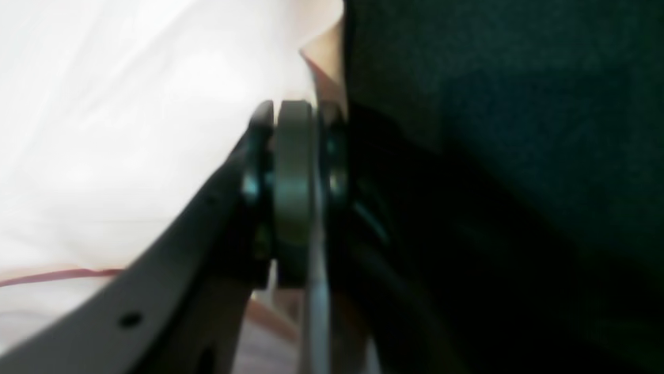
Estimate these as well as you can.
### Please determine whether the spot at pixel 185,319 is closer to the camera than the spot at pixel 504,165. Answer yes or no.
yes

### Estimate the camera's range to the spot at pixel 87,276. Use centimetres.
15.1cm

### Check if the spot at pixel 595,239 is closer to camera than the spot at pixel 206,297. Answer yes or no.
no

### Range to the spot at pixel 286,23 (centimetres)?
11.3cm

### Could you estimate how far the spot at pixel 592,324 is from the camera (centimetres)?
12.7cm

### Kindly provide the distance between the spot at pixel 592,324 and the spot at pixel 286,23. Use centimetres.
11.8cm

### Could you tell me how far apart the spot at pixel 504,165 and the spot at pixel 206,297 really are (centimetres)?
8.7cm

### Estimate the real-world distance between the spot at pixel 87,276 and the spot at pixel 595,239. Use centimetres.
16.1cm

